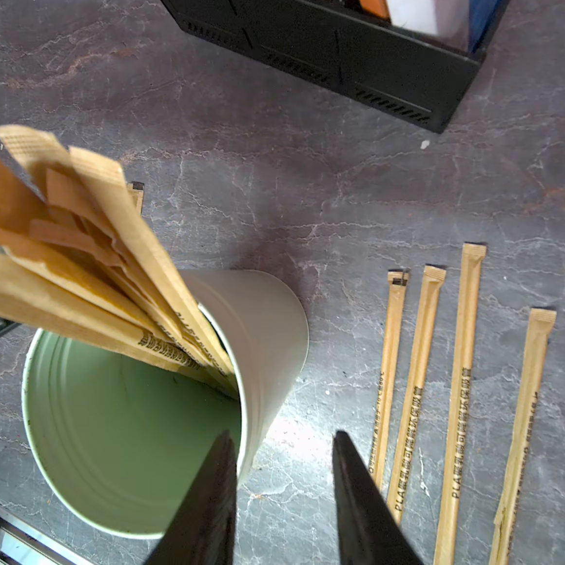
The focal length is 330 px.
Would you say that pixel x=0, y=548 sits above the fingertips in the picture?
No.

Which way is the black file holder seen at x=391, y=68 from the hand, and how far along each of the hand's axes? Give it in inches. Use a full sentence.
The TCP reaches the black file holder after a tool-frame translation of 3 inches right, 4 inches up and 7 inches forward.

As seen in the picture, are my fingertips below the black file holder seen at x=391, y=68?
Yes.

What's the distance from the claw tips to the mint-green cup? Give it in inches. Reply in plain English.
Straight-line range from the fingertips to the mint-green cup: 5 inches.

